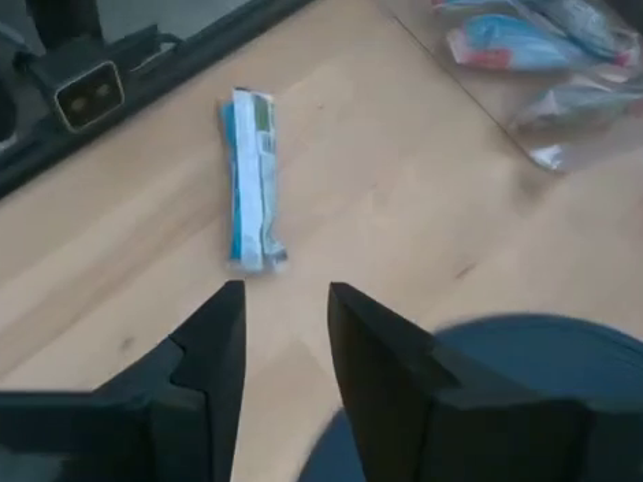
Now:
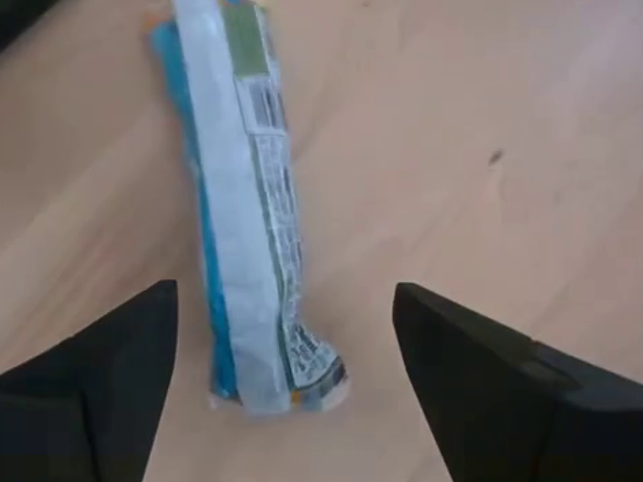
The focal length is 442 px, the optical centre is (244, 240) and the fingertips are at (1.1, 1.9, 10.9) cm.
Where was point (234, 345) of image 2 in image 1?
[242, 235]
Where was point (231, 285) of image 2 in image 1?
[245, 211]
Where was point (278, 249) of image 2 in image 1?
[265, 202]
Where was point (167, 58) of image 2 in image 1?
[227, 119]
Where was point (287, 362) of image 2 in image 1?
[263, 244]
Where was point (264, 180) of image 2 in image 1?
[263, 174]
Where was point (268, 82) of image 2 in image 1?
[270, 134]
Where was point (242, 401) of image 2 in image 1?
[242, 259]
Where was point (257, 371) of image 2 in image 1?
[250, 246]
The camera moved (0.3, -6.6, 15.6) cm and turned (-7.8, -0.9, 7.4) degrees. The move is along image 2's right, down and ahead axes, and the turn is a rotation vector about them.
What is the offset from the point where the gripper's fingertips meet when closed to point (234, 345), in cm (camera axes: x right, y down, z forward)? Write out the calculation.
In image 1: (242, 235)
Lens distortion: small
With the camera's turn undone = (242, 235) rotated by (7.8, 0.9, -7.4) degrees = (244, 174)
Disparity in y = 174 - 345 = -171 px
Pixels from centre = 174 - 240 = -66 px
Depth = (focal length * move down - pixels from centre * move ahead) / disparity = (442 * (-6.6) - (-66) * 15.6) / (-171) = (-2917.2 - (-1029.6)) / (-171) = -1887.6 / (-171) = 11.0 cm
Right of the camera = (x - centre x) * depth / focal length = (234 - 244) * 11.0 / 442 = -0.2 cm
Down from the camera = (y - centre y) * depth / focal length = (345 - 240) * 11.0 / 442 = 2.6 cm
From the fingertips = (right, down, depth) - fingertips = (-0.2, 2.6, 11.0) - (1.1, 1.9, 10.9) = (-1.3, 0.7, 0.1) cm
Between the fingers? yes
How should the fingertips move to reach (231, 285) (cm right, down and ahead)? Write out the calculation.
In image 1: (245, 211)
Lens distortion: small
With the camera's turn undone = (245, 211) rotated by (7.8, 0.9, -7.4) degrees = (244, 149)
Disparity in y = 149 - 285 = -136 px
Pixels from centre = 149 - 240 = -91 px
Depth = (focal length * move down - pixels from centre * move ahead) / disparity = (442 * (-6.6) - (-91) * 15.6) / (-136) = (-2917.2 - (-1419.6)) / (-136) = -1497.6 / (-136) = 11.0 cm
Right of the camera = (x - centre x) * depth / focal length = (231 - 244) * 11.0 / 442 = -0.3 cm
Down from the camera = (y - centre y) * depth / focal length = (285 - 240) * 11.0 / 442 = 1.1 cm
From the fingertips = (right, down, depth) - fingertips = (-0.3, 1.1, 11.0) - (1.1, 1.9, 10.9) = (-1.4, -0.8, 0.1) cm
Between the fingers? yes
